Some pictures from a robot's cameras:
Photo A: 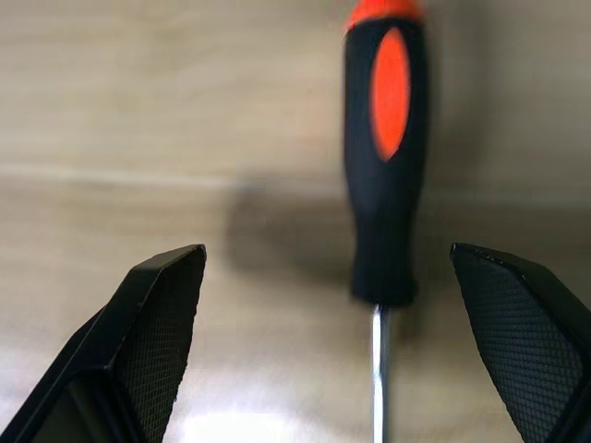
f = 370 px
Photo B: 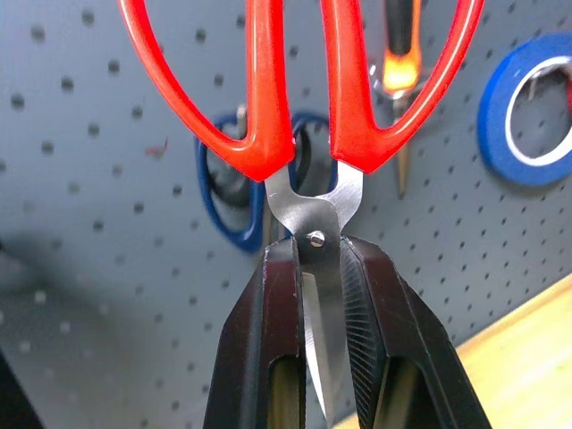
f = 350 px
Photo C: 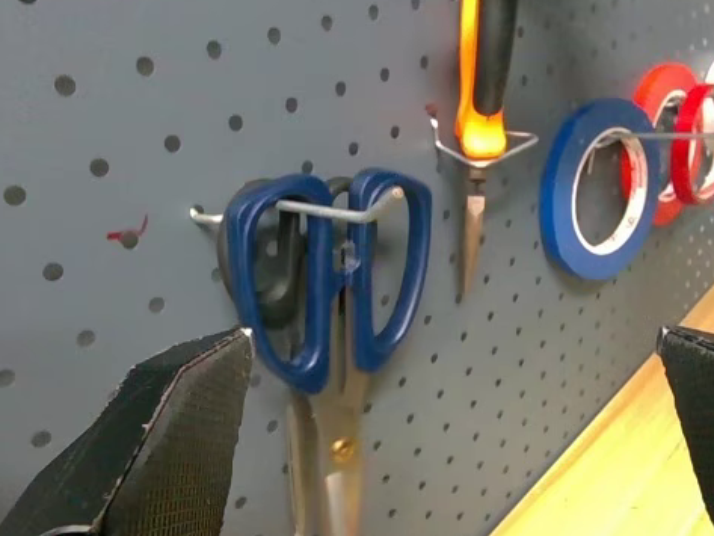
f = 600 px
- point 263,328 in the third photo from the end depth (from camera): 10.9 cm
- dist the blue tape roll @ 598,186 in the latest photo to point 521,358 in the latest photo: 12.2 cm
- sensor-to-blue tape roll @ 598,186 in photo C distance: 37.5 cm
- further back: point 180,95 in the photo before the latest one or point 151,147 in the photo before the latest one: point 151,147 in the photo before the latest one
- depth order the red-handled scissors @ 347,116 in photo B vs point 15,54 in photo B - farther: point 15,54 in photo B
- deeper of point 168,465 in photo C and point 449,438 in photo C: point 449,438 in photo C
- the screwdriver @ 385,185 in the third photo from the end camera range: 9.5 cm
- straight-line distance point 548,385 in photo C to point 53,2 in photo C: 34.9 cm
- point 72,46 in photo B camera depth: 18.1 cm
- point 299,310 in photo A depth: 10.8 cm
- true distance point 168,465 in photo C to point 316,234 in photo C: 14.6 cm
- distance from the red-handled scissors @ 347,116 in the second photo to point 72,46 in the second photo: 16.9 cm
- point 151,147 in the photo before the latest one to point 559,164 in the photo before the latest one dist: 33.1 cm
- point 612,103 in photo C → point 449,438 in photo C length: 22.4 cm
